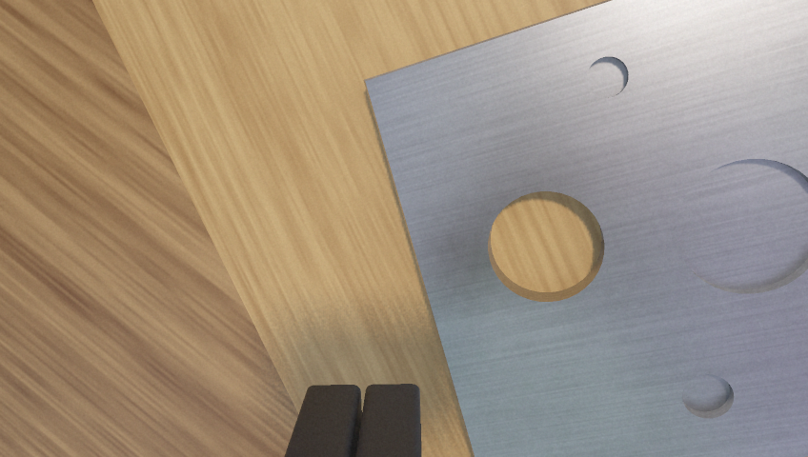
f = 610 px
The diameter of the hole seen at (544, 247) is 3 centimetres.
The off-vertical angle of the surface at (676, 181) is 90°.
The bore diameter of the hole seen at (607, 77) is 1 centimetre.
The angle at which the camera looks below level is 73°.
